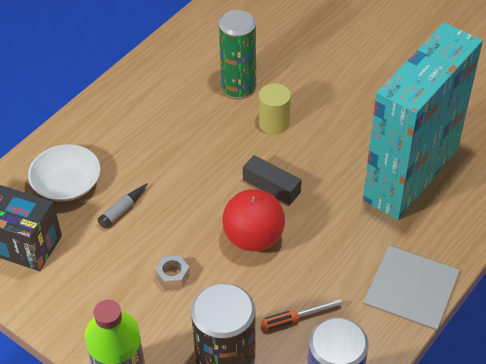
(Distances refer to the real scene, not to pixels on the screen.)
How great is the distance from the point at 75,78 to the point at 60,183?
140.9cm

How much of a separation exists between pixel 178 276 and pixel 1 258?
243mm

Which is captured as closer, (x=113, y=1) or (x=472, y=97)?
(x=472, y=97)

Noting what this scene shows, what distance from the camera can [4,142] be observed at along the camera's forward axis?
2647mm

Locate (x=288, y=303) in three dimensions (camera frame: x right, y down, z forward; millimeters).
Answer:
(58, 156, 1304)

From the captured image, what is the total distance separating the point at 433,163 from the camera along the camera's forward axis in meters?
1.396

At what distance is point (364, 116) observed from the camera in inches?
59.48

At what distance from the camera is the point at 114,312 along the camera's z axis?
1118mm

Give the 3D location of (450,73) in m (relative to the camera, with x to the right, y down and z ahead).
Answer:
(0.257, -0.134, 1.264)

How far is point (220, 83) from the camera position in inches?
61.36

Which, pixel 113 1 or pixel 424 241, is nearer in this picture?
pixel 424 241

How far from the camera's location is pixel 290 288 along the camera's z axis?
4.327ft

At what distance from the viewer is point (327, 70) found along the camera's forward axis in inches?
61.96

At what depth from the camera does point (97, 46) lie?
2.875 m

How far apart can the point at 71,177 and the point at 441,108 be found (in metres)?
0.521

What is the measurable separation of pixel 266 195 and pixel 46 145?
358 mm
